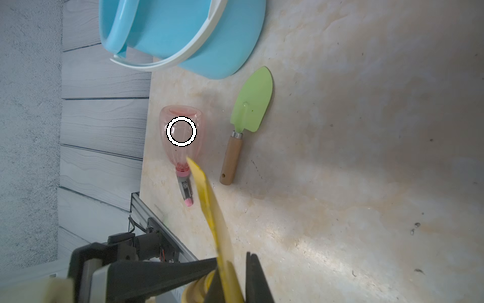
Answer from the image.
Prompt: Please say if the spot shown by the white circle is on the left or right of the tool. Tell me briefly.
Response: That's left.

